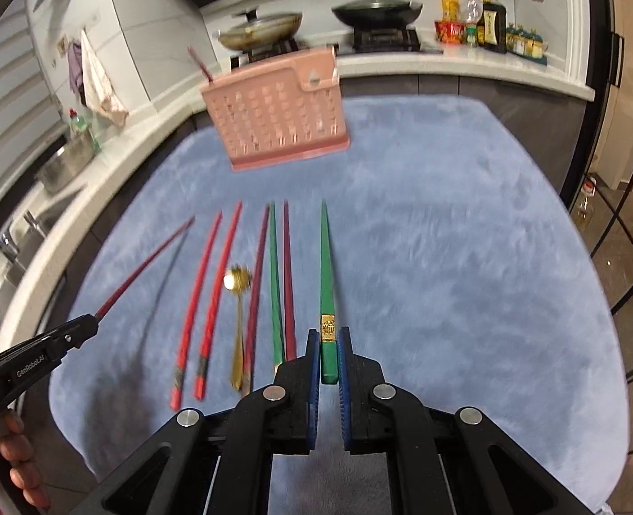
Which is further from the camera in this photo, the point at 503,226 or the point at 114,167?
the point at 114,167

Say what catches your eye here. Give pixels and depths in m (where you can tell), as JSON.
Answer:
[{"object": "green chopstick", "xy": [326, 273]}, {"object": "pink slotted basket", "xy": [279, 116], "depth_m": 0.339}]

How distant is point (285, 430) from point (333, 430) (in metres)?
0.127

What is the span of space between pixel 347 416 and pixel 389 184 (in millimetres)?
287

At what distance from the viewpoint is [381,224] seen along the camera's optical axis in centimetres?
27.3

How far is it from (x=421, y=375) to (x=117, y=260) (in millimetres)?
426

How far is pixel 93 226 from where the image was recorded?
428 mm

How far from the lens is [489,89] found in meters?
0.576

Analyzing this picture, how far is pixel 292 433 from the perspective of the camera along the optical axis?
60 millimetres

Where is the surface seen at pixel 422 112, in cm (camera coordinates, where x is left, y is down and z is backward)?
(-18.6, -26.2, -42.6)

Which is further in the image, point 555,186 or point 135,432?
point 555,186

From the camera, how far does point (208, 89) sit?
0.304 meters

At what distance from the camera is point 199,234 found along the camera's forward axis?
330mm

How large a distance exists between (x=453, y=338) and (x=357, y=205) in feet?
0.569

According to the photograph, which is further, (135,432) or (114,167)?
(114,167)

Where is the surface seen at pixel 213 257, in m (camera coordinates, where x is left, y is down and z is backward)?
(0.115, 0.000, -0.296)

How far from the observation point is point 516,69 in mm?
494

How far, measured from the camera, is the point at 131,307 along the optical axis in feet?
0.915
